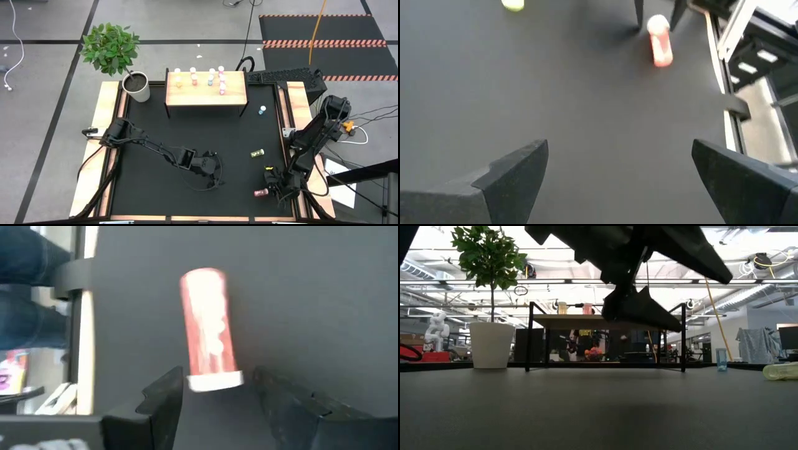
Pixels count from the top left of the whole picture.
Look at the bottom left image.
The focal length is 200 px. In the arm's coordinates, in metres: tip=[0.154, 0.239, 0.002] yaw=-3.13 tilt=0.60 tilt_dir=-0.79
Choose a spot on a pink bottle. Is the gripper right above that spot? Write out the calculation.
Pink bottle: pixel (207, 325)
Where the gripper would land: (219, 373)
Gap right in the image ≈ -0.005 m
Gap up in the image ≈ 0.026 m
Image right, in the arm's axes = (cos(yaw), sin(yaw)) = (cos(-3.13), sin(-3.13)) = (-1.000, -0.012)
Image up, in the arm's axes = (-sin(yaw), cos(yaw)) = (0.012, -1.000)
Move = gap right × image right + gap up × image up = -0.005 × (-1.000, -0.012) + 0.026 × (0.012, -1.000) = (0.005, -0.026) m
Goal = tip + move = (0.154, 0.239) + (0.005, -0.026) = (0.159, 0.213) m
Distance to move = √(0.005² + (-0.026)²) = 0.026 m
Lined up (within 0.02 m)? 0.026 ≥ 0.02, so no
